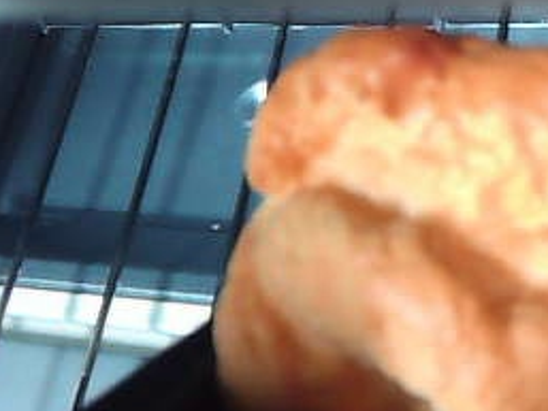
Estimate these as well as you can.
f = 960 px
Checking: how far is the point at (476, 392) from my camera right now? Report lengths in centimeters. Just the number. 8.5
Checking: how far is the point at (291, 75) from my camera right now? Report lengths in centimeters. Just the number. 9.7
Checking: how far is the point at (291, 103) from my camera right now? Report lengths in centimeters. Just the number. 9.5
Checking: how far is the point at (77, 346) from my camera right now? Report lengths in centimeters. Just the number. 24.5
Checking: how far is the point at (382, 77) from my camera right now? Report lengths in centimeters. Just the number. 9.1
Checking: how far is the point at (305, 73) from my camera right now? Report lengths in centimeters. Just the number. 9.5
